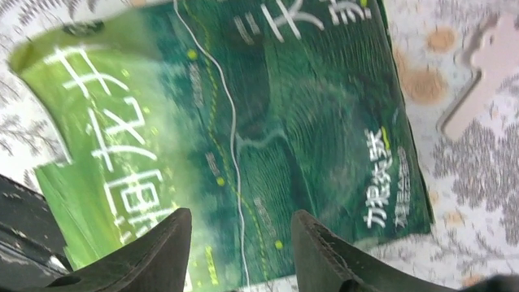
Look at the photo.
### The gripper needs to line up with the green bag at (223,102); what side-to-side move does that take?
0.011 metres left

### How far ahead of the fingertips, along the gripper's axis, is the green bag?
0.091 metres

